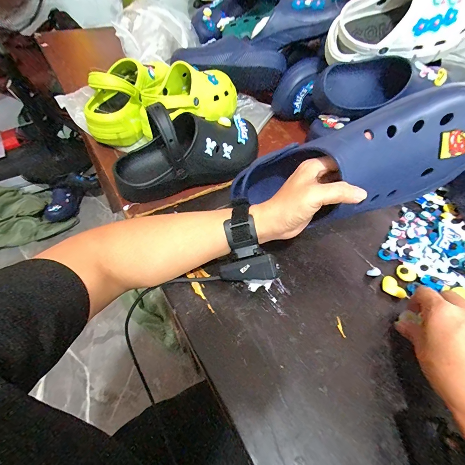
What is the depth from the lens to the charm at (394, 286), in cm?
36.2
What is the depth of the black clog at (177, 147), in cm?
45.6
